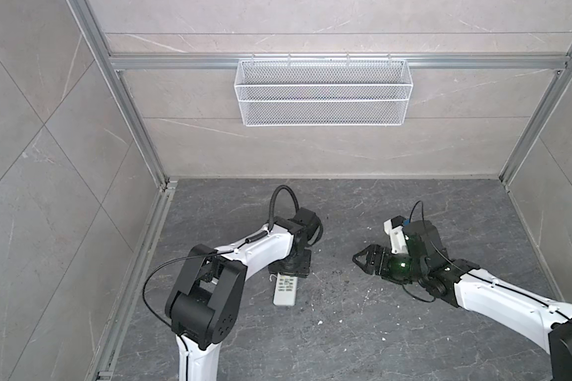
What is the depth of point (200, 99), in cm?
103.4
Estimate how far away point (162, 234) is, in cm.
109.3
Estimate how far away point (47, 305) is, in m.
0.756
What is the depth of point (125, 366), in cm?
84.8
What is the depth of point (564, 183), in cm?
100.3
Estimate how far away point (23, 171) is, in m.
0.684
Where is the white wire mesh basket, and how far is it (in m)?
(271, 97), 0.896 m
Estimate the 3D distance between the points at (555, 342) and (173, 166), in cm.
114.7
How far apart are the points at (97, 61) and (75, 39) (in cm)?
6.8
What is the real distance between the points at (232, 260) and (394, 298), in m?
0.541
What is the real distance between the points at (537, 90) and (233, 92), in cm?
83.7
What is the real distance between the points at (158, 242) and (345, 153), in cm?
64.1
